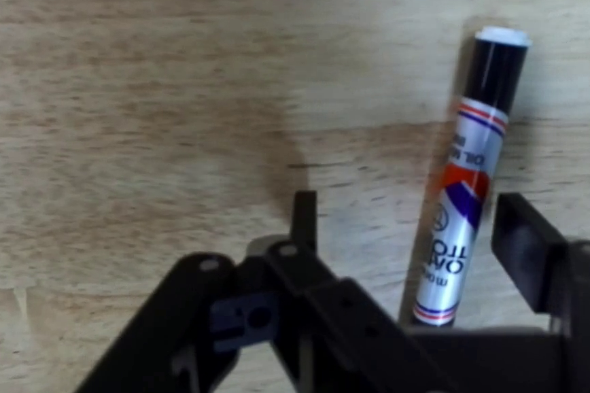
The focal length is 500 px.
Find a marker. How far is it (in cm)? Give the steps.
Position in the image: (502, 43)
Opposite edges: (444, 171), (490, 182)
Size in the image = √((490 - 444)² + (182 - 171)²) = 47 px
Physical size ≈ 1.5 cm
Distance = focal length × physical size / size in the image = 500 × 1.5 / 47 = 16.0 cm
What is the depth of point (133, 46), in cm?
15.5
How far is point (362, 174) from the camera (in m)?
0.173
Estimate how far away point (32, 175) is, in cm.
16.5
